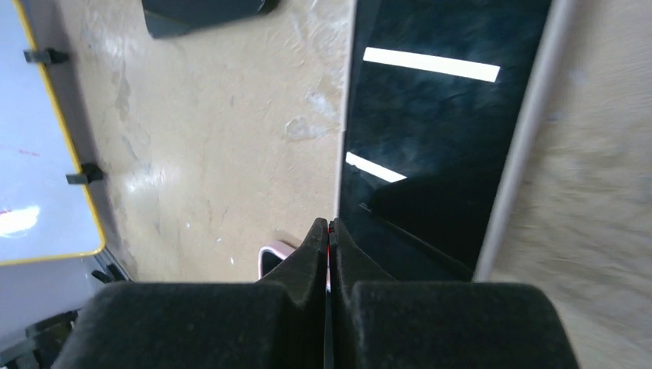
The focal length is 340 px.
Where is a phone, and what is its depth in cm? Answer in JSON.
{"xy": [454, 58], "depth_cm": 12.0}
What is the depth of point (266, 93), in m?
0.197
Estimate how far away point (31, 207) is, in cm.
44.9
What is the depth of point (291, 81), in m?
0.181
